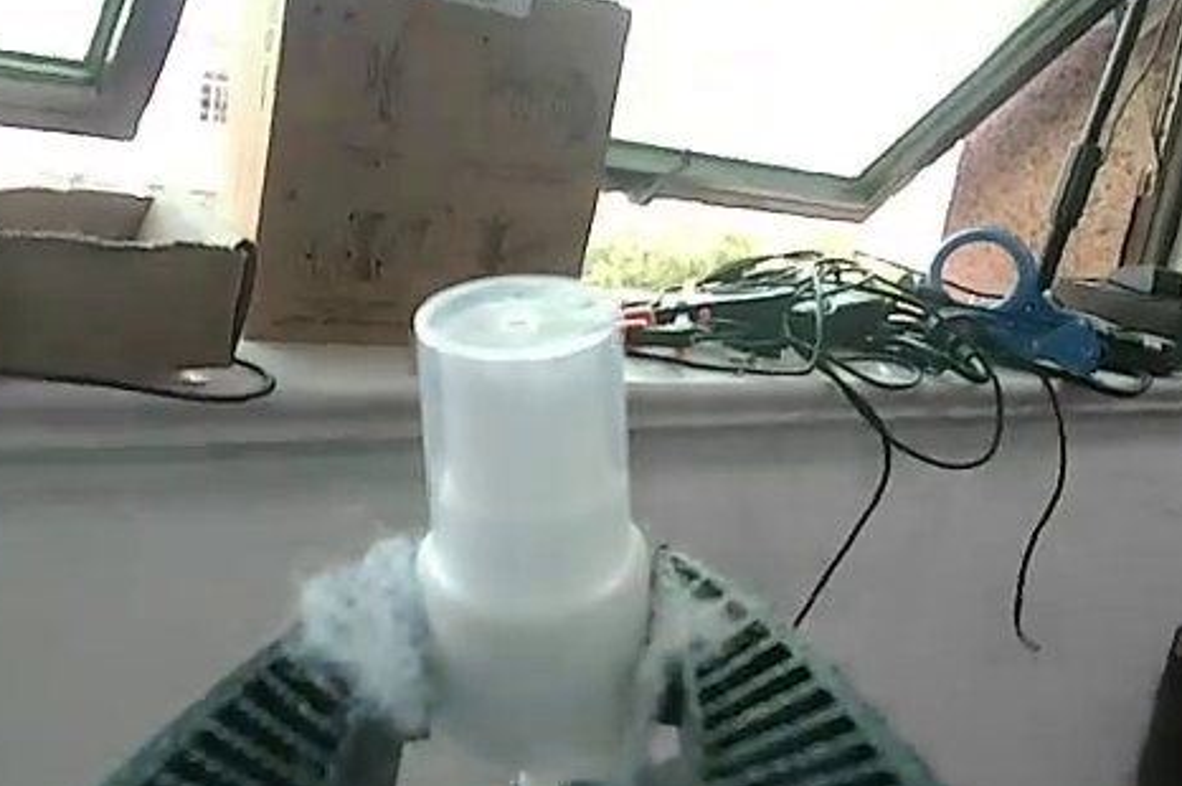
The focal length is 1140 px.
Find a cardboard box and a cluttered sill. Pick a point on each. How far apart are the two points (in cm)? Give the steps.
Cardboard box: pixel (424, 100), depth ≈ 61.5 cm
Cluttered sill: pixel (341, 396), depth ≈ 53.5 cm
Offset in the image plane ≈ 16.4 cm
Depth offset = 61.5 − 53.5 = 8.0 cm
Total distance = √(offset in the image plane² + depth offset²) = √(16.4² + 8.0²) = 18.2 cm
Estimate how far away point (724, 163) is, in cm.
123.3
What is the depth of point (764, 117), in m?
1.24
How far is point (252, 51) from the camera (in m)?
0.61
